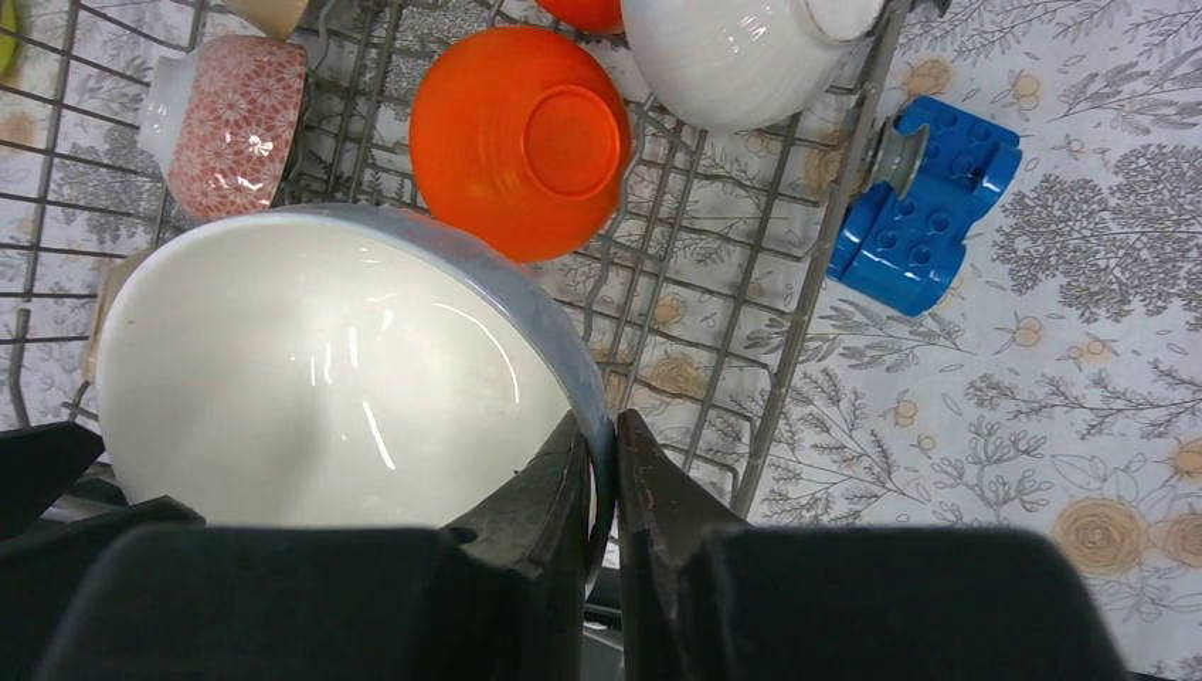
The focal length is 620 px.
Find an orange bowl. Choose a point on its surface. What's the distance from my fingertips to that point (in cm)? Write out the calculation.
Where the fingertips would meet: at (603, 423), depth ≈ 14.9 cm
Orange bowl: at (519, 126), depth ≈ 25.1 cm
Ahead = object depth - fingertip depth = 25.1 - 14.9 = 10.2 cm
Right of the fingertips ≈ -3.5 cm
Down from the fingertips ≈ -10.9 cm
Straight-line distance = sqrt(ahead^2 + right^2 + down^2) = sqrt(10.2^2 + (-3.5)^2 + (-10.9)^2) = 15.3 cm
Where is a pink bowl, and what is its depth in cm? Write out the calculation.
Location: (227, 92)
Edge pixels: (146, 107), (291, 142)
Size in pixels = sqrt((291 - 146)^2 + (142 - 107)^2) = 149 px
Real size ≈ 6.9 cm
Distance = focal length * real size / size in pixels = 620 * 6.9 / 149 = 28.7 cm
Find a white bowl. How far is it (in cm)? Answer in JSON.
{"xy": [736, 57], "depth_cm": 23.8}
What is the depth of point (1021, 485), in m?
0.304
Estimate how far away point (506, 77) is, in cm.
25.6
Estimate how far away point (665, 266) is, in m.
0.327
